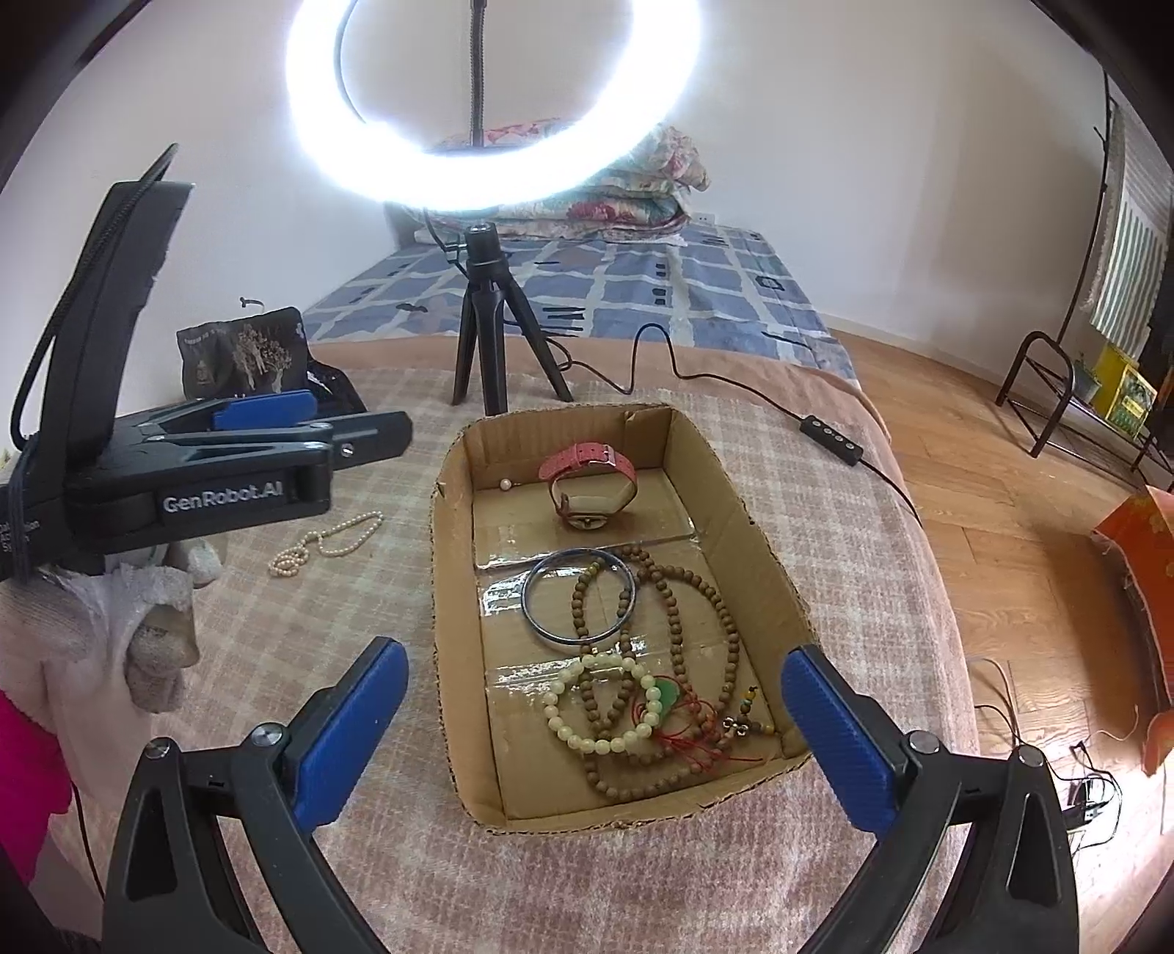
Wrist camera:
- Do you think the pink watch is too wide for the gripper fingers if they open to 9 cm? Yes or no?
- No
- The spot occupied by the cardboard box at 515,776 is where the small black tripod at 495,289 needs to end up; what move in the camera's left/right, up/down and forward/back directions gets it there?
- Right 3.4 cm, down 30.8 cm, back 10.8 cm
- Does moving the pink watch to where the cardboard box at 515,776 is mean moving it farther from the camera or closer to the camera?
- Closer
- To put the cardboard box at 515,776 at the pink watch, which way in the frame must it move? Answer with up or down.
- Up
